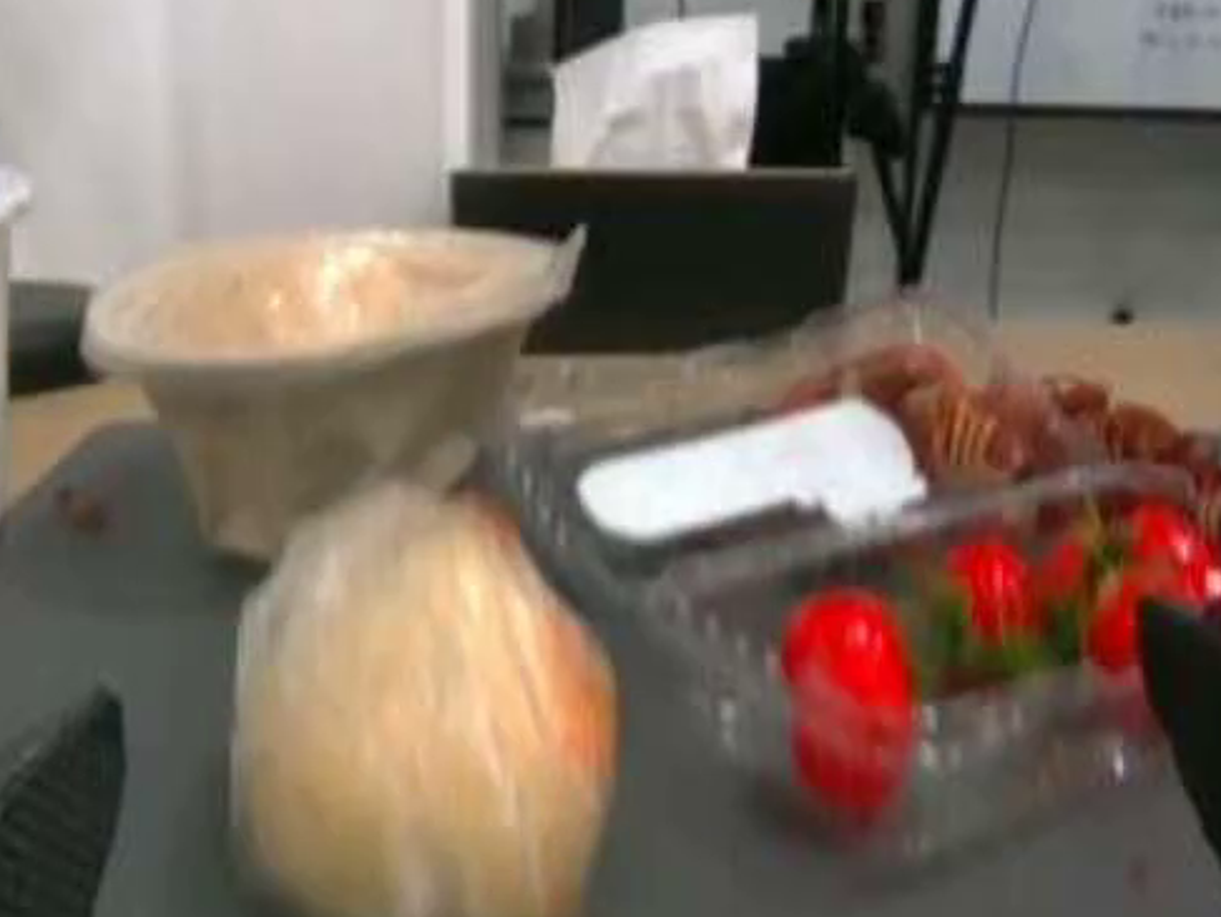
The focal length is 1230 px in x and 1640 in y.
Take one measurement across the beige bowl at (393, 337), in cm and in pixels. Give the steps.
Physical size ≈ 15.3 cm
Edges: (165, 429), (573, 265)
Size in pixels = √((573 - 165)² + (429 - 265)²) = 440 px
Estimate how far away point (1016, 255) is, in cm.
271.6
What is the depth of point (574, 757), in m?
0.23
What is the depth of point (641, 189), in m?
0.68
